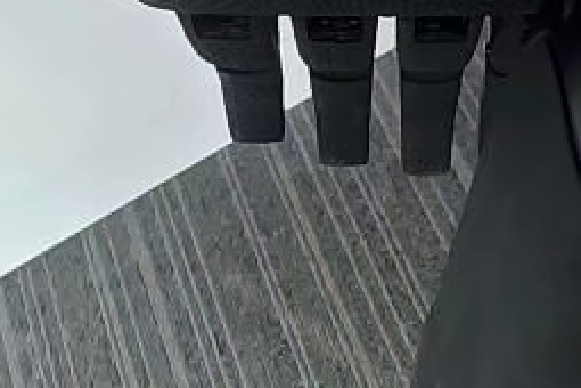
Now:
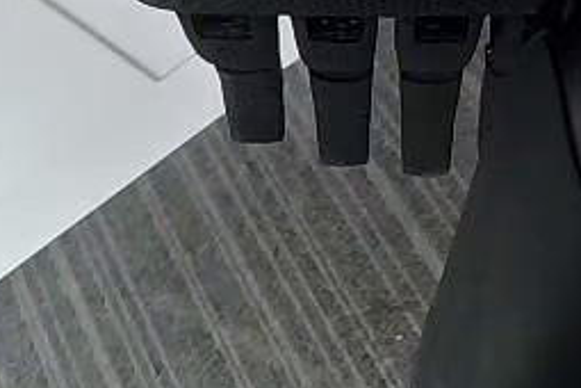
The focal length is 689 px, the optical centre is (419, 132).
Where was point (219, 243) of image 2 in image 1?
[296, 228]
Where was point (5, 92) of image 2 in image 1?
[105, 52]
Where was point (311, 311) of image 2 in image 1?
[384, 313]
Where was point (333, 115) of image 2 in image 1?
on the gripper
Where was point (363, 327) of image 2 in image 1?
hidden
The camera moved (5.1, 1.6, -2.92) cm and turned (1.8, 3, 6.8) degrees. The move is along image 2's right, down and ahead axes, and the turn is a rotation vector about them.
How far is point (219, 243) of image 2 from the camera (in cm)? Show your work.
In image 1: (296, 228)
Lens distortion: small
Without the rotation = (296, 228) rotated by (-1.8, -3, -6.8) degrees = (272, 268)
Parallax in x = 272 - 219 = 53 px
Pixels from centre = 272 - 419 = -147 px
Depth = (focal length * move right - pixels from centre * move ahead) / parallax = (689 * 5.1 - (-147) * (-2.92)) / 53 = (3513.9 - 429.24) / 53 = 3084.66 / 53 = 58.2 cm
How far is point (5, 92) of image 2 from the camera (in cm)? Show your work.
In image 1: (105, 52)
Lens distortion: small
Without the rotation = (105, 52) rotated by (-1.8, -3, -6.8) degrees = (55, 113)
Parallax in x = 55 - 5 = 50 px
Pixels from centre = 55 - 419 = -364 px
Depth = (focal length * move right - pixels from centre * move ahead) / parallax = (689 * 5.1 - (-364) * (-2.92)) / 50 = (3513.9 - 1062.88) / 50 = 2451.02 / 50 = 49.0 cm
